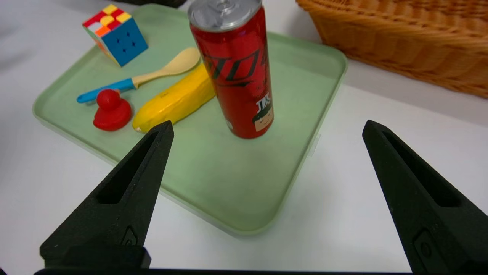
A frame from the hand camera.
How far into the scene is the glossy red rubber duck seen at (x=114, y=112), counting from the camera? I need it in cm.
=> approx. 30.6 cm
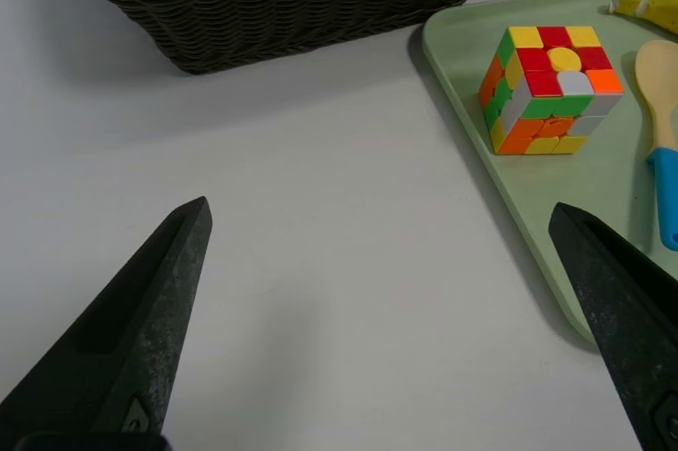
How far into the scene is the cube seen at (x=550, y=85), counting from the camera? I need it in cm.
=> approx. 25.0 cm
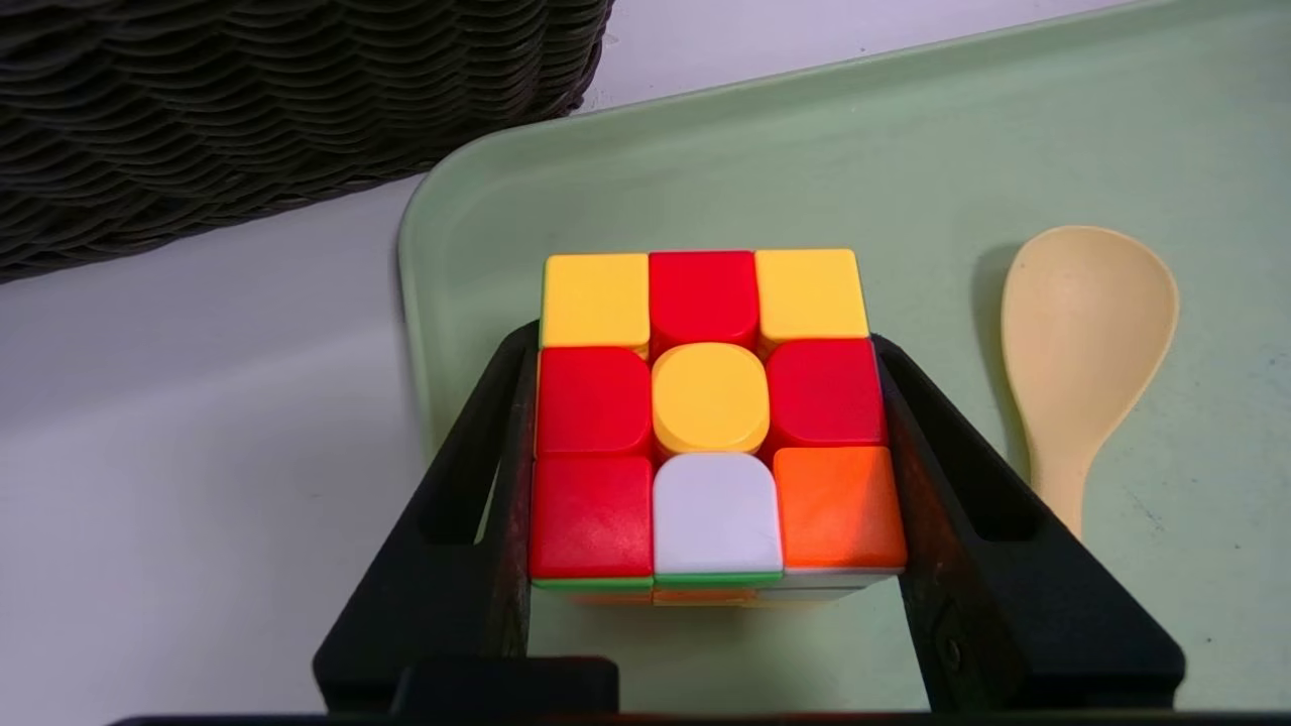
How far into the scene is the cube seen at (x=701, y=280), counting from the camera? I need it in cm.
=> approx. 12.4 cm
